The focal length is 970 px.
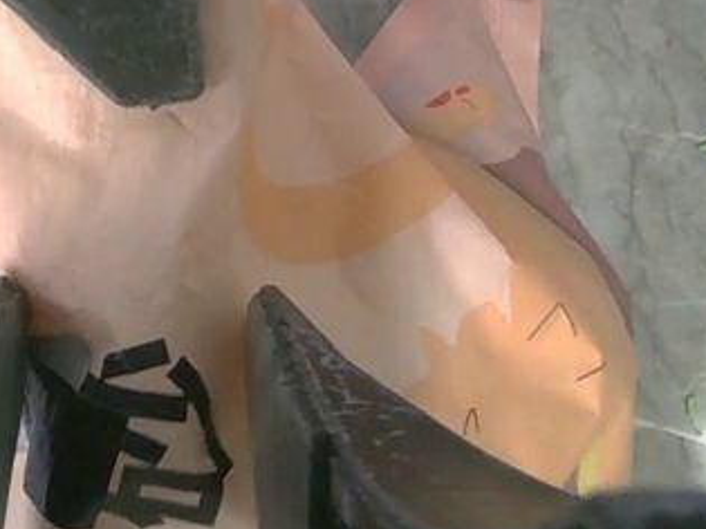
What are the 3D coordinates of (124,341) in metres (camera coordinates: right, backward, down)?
(-0.033, -0.138, 0.011)

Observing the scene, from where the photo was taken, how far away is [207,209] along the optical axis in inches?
5.61

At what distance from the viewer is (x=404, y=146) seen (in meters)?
0.173

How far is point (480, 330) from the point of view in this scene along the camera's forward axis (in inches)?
7.20

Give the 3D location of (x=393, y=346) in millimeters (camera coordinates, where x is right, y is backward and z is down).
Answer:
(6, -175, 14)

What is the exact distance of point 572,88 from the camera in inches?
10.50

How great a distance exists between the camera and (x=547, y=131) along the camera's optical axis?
0.271 meters

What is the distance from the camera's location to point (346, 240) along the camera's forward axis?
16.8 centimetres

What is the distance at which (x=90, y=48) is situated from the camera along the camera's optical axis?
0.385 ft

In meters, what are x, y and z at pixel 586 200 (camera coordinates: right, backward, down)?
(0.060, -0.270, -0.018)

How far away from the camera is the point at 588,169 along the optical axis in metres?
0.269

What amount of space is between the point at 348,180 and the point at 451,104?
0.075 m

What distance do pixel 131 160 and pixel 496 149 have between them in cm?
11.8

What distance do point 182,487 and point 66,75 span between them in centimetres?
6.3

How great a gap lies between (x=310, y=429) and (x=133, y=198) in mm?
56

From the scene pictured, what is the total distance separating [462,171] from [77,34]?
0.091 meters

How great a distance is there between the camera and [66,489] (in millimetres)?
134

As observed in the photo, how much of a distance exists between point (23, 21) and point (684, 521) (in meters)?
0.114
